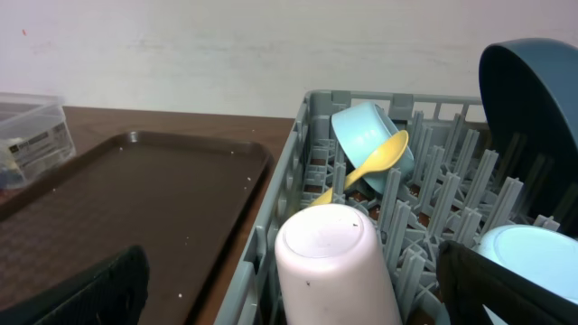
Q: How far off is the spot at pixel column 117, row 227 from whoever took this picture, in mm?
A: 343 millimeters
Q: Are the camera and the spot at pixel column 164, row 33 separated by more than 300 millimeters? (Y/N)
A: Y
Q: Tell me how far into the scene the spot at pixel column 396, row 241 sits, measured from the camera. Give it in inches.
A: 10.1 inches
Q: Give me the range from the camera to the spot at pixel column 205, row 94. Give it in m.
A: 0.634 meters
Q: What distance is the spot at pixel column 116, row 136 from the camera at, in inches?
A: 20.7 inches
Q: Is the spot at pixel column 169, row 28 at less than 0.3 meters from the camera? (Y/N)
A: N
